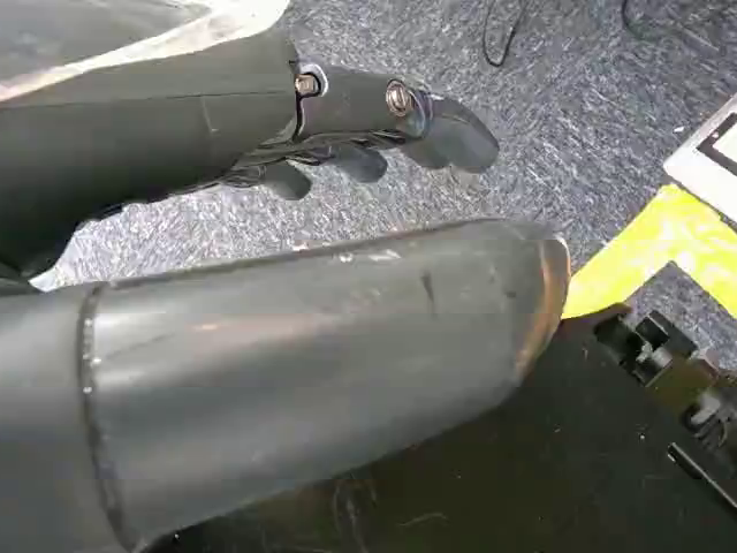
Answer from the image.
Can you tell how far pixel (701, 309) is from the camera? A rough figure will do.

50 centimetres.

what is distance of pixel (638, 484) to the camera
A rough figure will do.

12 centimetres.

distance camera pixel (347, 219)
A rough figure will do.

70 centimetres.

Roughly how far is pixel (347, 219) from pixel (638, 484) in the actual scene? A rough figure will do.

60 centimetres.

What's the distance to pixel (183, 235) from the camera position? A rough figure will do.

86 centimetres.

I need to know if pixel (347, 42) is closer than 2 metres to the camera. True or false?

True.

